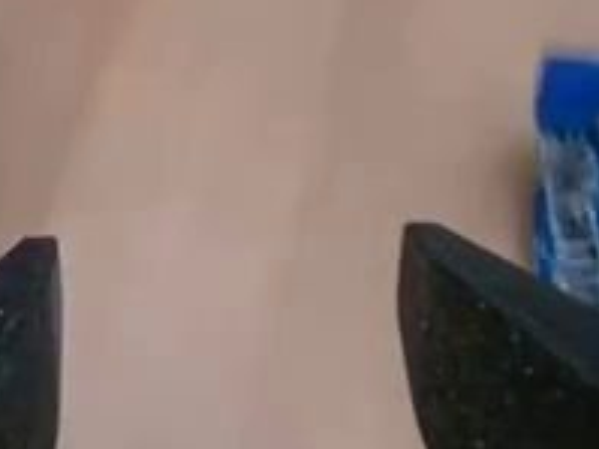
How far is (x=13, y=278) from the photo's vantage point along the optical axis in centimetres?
9.0

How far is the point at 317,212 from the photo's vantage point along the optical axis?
0.210 metres

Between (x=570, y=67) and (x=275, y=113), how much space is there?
0.197 feet

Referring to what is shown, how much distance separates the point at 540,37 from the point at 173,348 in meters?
0.116

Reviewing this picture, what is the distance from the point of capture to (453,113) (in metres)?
0.227

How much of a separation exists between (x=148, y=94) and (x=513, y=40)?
0.088m

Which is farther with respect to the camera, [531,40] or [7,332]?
[531,40]

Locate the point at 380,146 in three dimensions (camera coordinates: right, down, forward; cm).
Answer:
(1.7, -1.7, 21.9)

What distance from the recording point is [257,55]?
8.69 inches

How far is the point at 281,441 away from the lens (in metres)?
0.190

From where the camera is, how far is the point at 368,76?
226mm

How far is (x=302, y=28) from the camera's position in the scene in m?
0.226

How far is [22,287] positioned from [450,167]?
146mm

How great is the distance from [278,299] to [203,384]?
0.076 ft

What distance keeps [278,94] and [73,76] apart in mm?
45

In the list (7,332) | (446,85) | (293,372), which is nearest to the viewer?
(7,332)

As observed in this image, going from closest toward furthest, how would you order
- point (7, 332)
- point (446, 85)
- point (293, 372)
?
point (7, 332) < point (293, 372) < point (446, 85)

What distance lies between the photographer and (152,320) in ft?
0.631

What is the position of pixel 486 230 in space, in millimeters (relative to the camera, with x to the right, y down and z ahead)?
(38, 1, 218)

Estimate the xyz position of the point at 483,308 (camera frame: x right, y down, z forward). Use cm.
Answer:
(1.5, 0.7, 8.8)

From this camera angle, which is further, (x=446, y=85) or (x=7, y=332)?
(x=446, y=85)

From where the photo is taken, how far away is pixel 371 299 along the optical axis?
20.5cm
